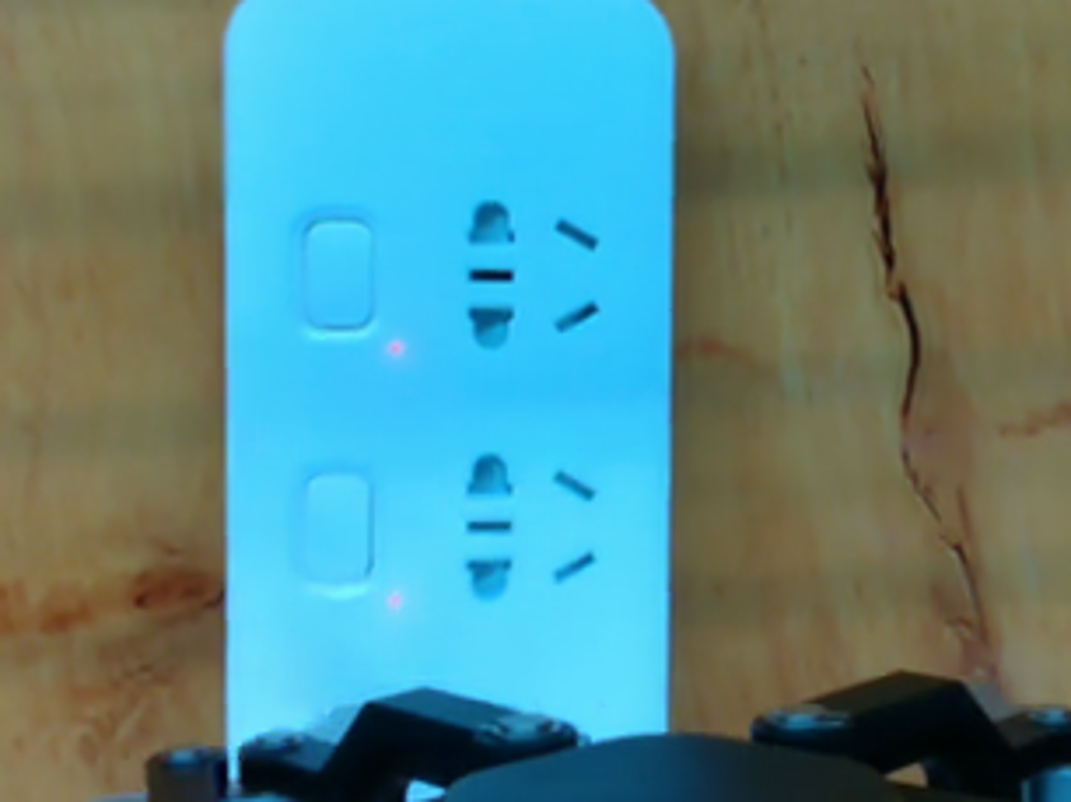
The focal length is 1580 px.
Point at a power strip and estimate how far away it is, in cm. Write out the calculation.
Position in the image: (446, 96)
Edges: (229, 344), (670, 344)
Span in the image = 670 - 229 = 441 px
Actual span ≈ 7.3 cm
Distance from the camera = focal length × actual span / span in the image = 1580 × 7.3 / 441 = 26.2 cm
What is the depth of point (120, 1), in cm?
28.5
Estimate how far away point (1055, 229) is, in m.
0.30
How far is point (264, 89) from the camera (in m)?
0.26
